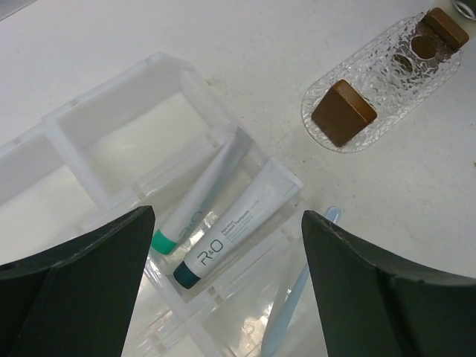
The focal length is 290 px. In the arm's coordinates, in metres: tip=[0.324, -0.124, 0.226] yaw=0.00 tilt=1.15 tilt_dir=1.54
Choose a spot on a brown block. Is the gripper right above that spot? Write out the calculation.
Brown block: pixel (343, 113)
Going straight down, the gripper lands at: (221, 238)
Gap right in the picture ≈ 0.136 m
Gap up in the picture ≈ 0.143 m
Picture right, in the arm's axes = (cos(yaw), sin(yaw)) = (cos(0.00), sin(0.00)) = (1.000, 0.000)
Picture up, in the arm's axes = (-sin(yaw), cos(yaw)) = (0.000, 1.000)
Move = gap right * picture right + gap up * picture up = 0.136 * (1.000, 0.000) + 0.143 * (0.000, 1.000) = (0.136, 0.143) m
Target = tip + move = (0.324, -0.124) + (0.136, 0.143) = (0.460, 0.019) m
Length of the move = sqrt(0.136^2 + 0.143^2) = 0.197 m
Lined up (within 0.02 m)? 0.197 >= 0.02, so no
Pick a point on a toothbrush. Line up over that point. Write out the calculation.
Toothbrush: pixel (275, 331)
Going straight down, the gripper lands at: (221, 238)
Gap right in the picture ≈ 0.063 m
Gap up in the picture ≈ -0.099 m
Picture right, in the arm's axes = (cos(yaw), sin(yaw)) = (cos(0.00), sin(0.00)) = (1.000, 0.000)
Picture up, in the arm's axes = (-sin(yaw), cos(yaw)) = (0.000, 1.000)
Move = gap right * picture right + gap up * picture up = 0.063 * (1.000, 0.000) + (-0.099) * (0.000, 1.000) = (0.063, -0.099) m
Target = tip + move = (0.324, -0.124) + (0.063, -0.099) = (0.387, -0.223) m
Length of the move = sqrt(0.063^2 + (-0.099)^2) = 0.117 m
Already lined up (within 0.02 m)? 0.117 >= 0.02, so no
